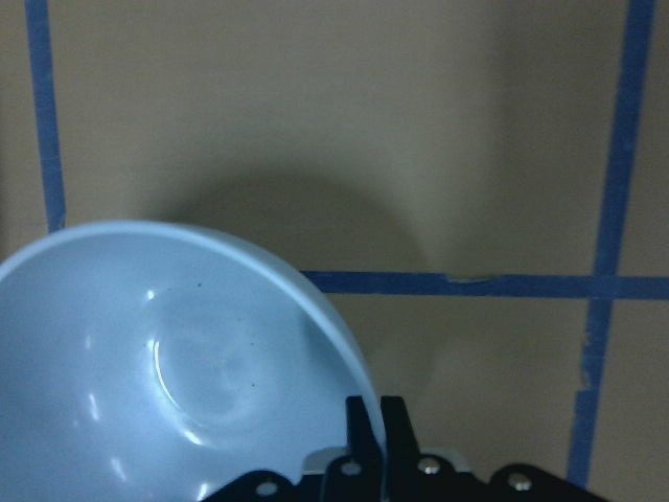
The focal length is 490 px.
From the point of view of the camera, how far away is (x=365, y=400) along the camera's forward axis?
143 mm

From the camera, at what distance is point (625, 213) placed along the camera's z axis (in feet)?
0.629

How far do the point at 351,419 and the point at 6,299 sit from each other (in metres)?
0.127

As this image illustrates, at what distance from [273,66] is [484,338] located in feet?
0.464

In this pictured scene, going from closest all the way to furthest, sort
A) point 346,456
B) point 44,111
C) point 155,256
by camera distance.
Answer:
point 346,456 → point 155,256 → point 44,111

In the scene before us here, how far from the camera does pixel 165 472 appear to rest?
0.202m

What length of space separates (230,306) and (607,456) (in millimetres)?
178

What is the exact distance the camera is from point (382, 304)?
211mm

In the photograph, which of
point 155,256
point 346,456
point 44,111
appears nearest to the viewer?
point 346,456

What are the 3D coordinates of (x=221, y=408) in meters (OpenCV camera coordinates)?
(-0.052, 0.068, 0.209)

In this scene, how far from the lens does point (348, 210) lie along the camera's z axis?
20.2cm

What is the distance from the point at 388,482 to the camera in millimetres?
117

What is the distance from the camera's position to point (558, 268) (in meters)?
0.199

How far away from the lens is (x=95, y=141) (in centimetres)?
20.6

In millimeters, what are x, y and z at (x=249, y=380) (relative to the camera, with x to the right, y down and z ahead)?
(-39, 55, 204)

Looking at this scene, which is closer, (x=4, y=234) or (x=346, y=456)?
(x=346, y=456)

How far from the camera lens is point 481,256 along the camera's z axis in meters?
0.201

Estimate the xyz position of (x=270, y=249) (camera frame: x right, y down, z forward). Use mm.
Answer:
(-31, 0, 210)

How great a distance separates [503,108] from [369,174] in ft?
0.186

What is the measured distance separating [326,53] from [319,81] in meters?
0.010

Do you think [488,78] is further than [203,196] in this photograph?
No

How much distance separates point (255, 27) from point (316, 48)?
0.97 inches

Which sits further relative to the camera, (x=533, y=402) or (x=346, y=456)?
(x=533, y=402)
